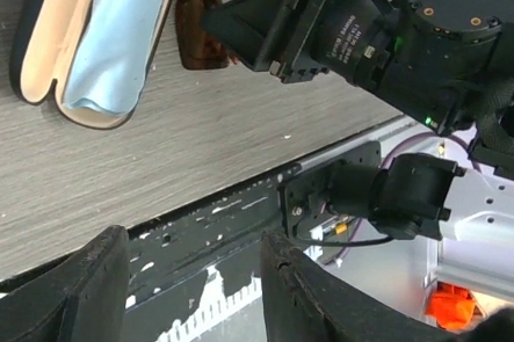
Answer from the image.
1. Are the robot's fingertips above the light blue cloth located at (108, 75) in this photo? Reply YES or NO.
NO
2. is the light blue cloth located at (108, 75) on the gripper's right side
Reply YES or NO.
NO
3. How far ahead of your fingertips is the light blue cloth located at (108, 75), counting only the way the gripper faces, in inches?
7.9
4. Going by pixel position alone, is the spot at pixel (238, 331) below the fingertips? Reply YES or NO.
YES
